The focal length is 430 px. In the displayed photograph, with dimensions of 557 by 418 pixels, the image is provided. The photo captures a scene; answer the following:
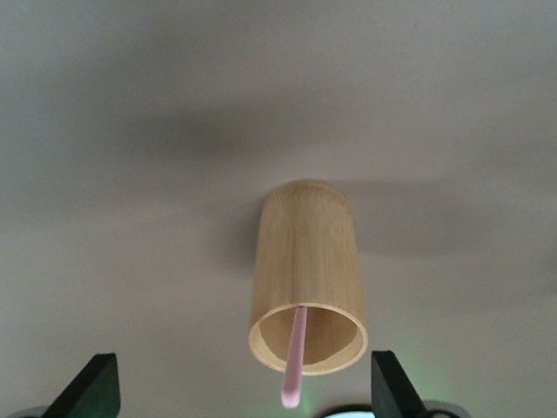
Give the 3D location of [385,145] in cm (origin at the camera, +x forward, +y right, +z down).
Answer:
(33.4, 8.3, -4.9)

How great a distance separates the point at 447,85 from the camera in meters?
0.300

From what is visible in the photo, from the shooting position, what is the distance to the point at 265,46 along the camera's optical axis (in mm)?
288

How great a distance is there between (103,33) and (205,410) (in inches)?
21.73

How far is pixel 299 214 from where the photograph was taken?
0.335m

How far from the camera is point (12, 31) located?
0.289 m

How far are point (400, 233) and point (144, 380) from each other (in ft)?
1.369

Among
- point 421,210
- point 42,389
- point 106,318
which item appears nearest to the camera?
point 421,210

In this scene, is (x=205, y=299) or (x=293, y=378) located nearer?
(x=293, y=378)

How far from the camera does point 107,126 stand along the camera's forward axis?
33.4cm

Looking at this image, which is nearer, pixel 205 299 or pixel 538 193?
pixel 538 193

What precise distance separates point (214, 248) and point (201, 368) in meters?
0.230

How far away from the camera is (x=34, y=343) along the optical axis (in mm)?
549

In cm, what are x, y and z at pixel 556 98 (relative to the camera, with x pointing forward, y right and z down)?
(30.2, 19.6, -7.8)

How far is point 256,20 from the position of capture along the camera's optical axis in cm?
27.7

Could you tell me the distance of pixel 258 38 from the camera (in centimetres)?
28.5

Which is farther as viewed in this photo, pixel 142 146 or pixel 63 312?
pixel 63 312

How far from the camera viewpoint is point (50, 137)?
344mm

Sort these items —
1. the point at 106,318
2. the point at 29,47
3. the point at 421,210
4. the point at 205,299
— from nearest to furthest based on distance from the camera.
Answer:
1. the point at 29,47
2. the point at 421,210
3. the point at 205,299
4. the point at 106,318

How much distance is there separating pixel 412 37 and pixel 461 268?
23.8 cm

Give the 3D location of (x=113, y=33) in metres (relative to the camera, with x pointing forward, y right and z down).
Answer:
(0.287, -0.112, -0.118)

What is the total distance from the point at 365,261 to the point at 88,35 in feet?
0.994

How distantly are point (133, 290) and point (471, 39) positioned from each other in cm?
39.3
